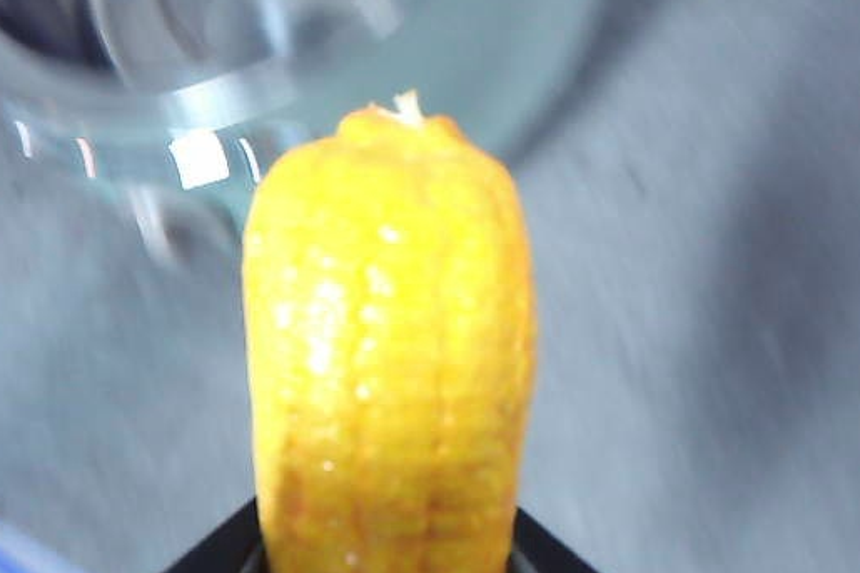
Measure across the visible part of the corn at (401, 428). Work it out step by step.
Actual span ≈ 3.6 cm
Edges: (252, 428), (523, 428)
Span in the image = 523 - 252 = 271 px
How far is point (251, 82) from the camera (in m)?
0.196
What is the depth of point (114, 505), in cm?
35.9
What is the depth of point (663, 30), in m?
0.304
